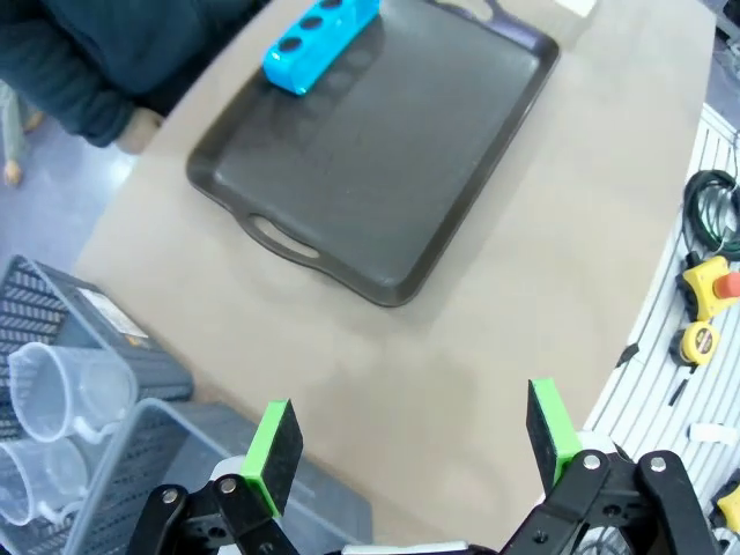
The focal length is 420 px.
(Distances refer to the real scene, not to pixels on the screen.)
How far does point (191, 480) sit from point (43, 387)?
19.8 centimetres

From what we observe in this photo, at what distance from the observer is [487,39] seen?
45.1 cm

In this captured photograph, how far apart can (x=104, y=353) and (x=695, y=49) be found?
0.930 metres

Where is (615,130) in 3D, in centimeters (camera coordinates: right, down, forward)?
(29.7, -18.9, 43.0)

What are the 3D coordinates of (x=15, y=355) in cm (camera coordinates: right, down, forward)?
(-35.3, 7.0, 30.2)

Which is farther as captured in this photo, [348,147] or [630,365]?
[630,365]

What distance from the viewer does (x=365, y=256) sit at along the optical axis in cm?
41.7

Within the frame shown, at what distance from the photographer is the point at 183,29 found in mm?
467

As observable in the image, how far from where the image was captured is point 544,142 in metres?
0.431

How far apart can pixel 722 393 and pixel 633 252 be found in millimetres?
359

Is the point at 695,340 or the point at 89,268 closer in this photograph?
the point at 89,268

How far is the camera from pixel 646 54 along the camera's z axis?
1.463ft

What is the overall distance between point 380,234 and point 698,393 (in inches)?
21.81

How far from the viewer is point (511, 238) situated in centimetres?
41.7

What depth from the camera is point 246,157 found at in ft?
1.448

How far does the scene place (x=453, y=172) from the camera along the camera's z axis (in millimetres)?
425

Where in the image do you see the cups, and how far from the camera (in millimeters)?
[52,393], 377 millimeters

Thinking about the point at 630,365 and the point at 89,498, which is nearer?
the point at 89,498
